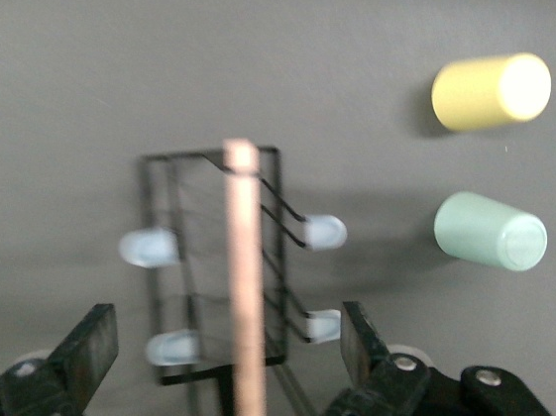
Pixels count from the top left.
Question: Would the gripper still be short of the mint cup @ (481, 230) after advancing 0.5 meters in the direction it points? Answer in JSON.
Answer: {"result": false}

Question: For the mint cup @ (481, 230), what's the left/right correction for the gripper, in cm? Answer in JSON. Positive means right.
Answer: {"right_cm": 24.1}

